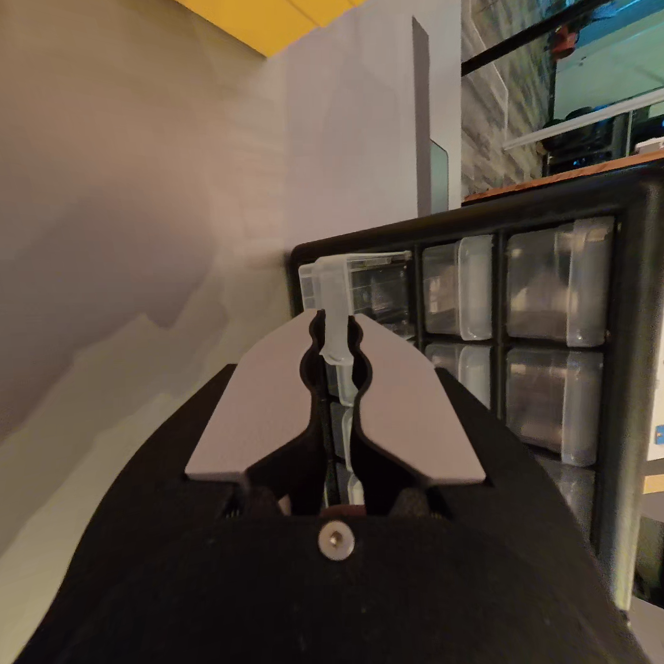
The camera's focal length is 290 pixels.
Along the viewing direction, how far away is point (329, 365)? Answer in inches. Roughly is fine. 10 inches
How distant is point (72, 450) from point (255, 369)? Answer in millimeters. 130 millimeters
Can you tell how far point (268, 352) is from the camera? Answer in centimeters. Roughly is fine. 10 centimeters
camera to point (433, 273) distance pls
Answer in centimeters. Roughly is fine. 18 centimeters
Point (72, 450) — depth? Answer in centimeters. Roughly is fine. 15 centimeters
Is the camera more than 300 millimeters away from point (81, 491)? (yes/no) no
